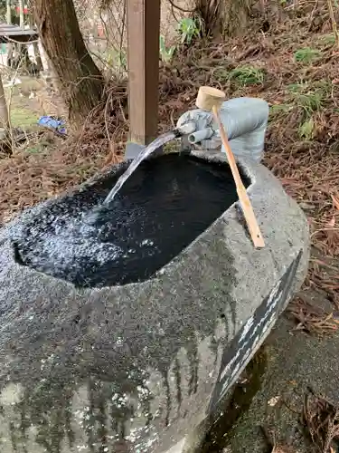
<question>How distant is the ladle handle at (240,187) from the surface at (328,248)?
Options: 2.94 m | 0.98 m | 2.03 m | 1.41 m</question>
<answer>0.98 m</answer>
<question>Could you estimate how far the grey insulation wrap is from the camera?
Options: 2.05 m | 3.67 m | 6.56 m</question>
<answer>2.05 m</answer>
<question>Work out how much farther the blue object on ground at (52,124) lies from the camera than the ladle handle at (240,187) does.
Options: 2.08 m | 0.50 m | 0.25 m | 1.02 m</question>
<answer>2.08 m</answer>
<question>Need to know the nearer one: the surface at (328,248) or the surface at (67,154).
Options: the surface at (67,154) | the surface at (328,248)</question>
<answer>the surface at (328,248)</answer>
